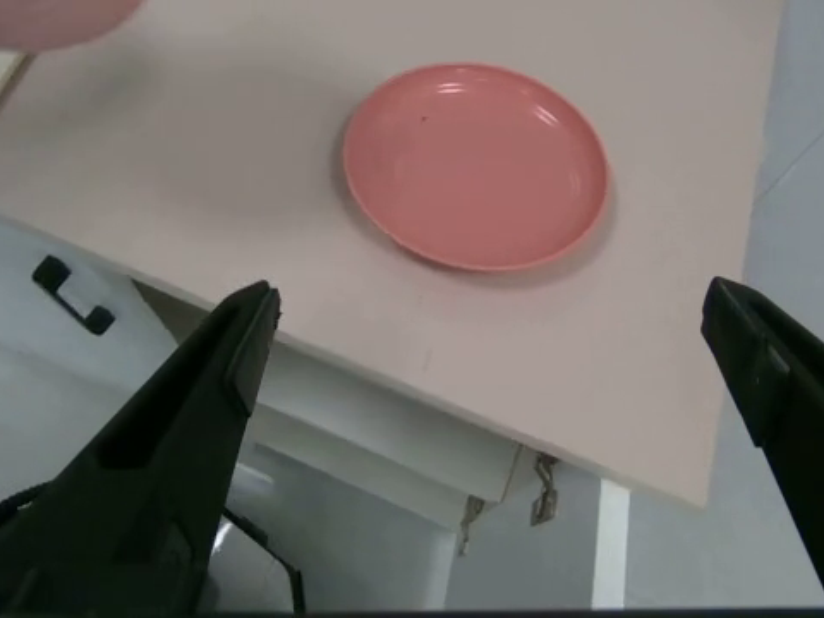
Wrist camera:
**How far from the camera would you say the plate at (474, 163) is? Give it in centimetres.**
37.1 centimetres.

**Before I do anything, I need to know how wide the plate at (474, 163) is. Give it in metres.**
0.166 metres.

